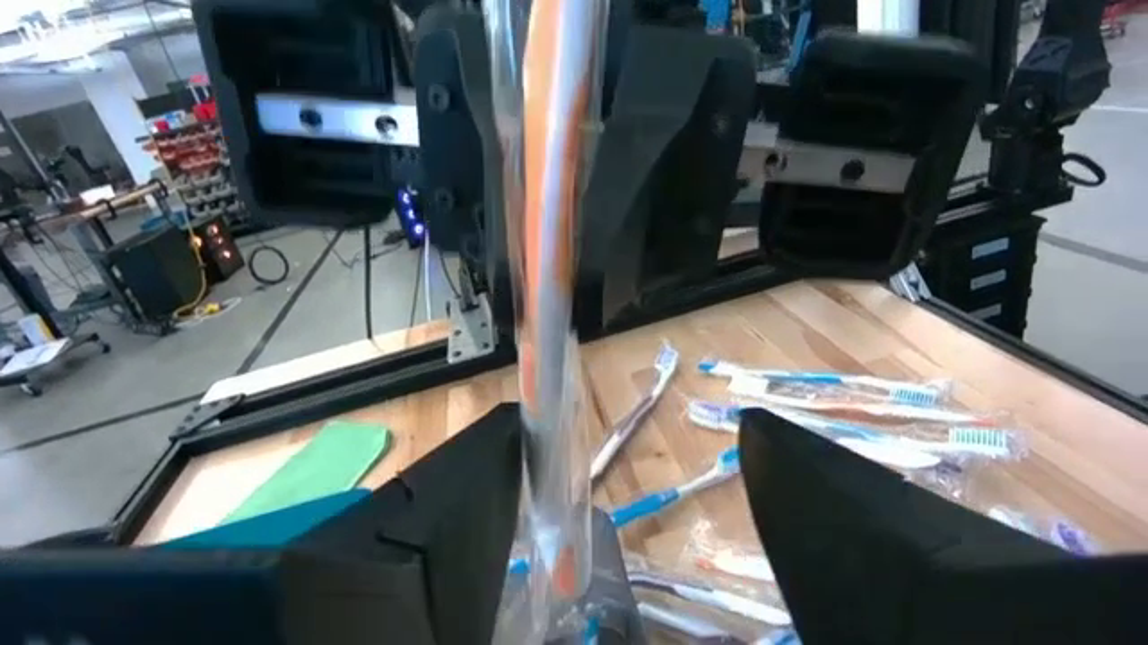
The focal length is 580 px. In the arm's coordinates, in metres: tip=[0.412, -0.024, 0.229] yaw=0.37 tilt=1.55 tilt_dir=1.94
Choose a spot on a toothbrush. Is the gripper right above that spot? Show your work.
Toothbrush: at (546, 269)
Where the gripper would land: (632, 429)
Error right in the picture ≈ -0.006 m
Error up in the picture ≈ -0.016 m, ignoring height (the point only appears above the landing spot because of the viewpoint)
Picture right, in the arm's axes = (cos(yaw), sin(yaw)) = (cos(0.37), sin(0.37)) = (0.932, 0.362)
Picture up, in the arm's axes = (-sin(yaw), cos(yaw)) = (-0.362, 0.932)
Move = error right · picture right + error up · picture up = -0.006 · (0.932, 0.362) + (-0.016) · (-0.362, 0.932) = (0.000, -0.017) m
New position = tip + move = (0.412, -0.024) + (0.000, -0.017) = (0.412, -0.041) m
Length of the move = √(0.000² + (-0.017)²) = 0.017 m
Lined up (within 0.02 m)? 0.017 < 0.02, so yes
